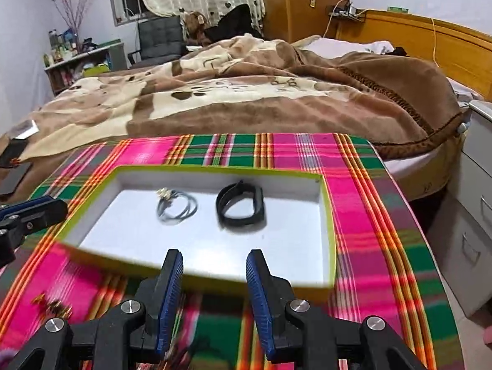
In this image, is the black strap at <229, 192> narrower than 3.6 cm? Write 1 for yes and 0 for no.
0
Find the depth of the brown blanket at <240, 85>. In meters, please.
Close to 0.872 m.
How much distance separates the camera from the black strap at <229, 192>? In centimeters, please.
The black strap at <229, 192> sits about 30.1 cm away.
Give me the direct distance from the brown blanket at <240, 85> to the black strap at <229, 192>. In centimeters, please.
I'd say 69.6 cm.
